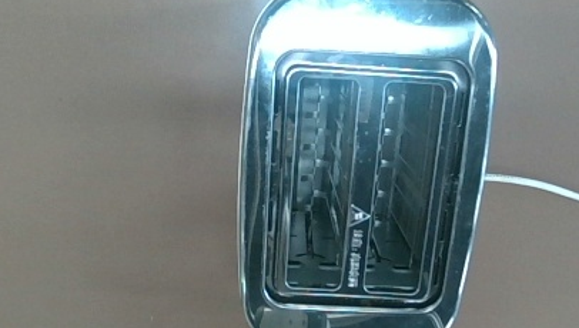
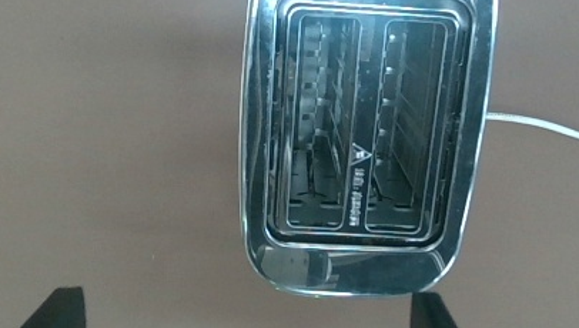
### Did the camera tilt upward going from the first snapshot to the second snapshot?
No.

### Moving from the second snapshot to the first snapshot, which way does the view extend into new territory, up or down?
Up.

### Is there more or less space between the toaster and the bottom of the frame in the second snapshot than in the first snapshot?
More.

